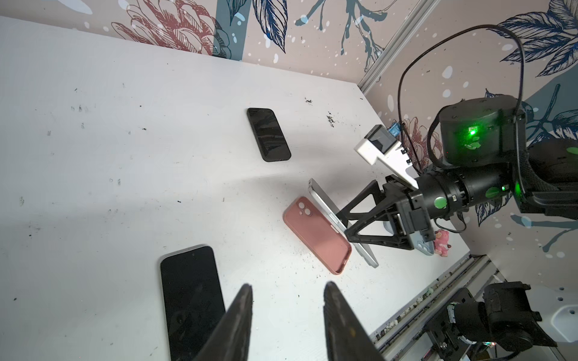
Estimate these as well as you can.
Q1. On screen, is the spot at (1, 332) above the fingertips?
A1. No.

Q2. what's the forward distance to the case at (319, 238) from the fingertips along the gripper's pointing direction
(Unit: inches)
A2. 10.0 in.

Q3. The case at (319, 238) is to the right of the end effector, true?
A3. Yes.

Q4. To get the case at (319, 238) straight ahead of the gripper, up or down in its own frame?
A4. Down.

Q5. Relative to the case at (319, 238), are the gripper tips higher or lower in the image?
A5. Lower.

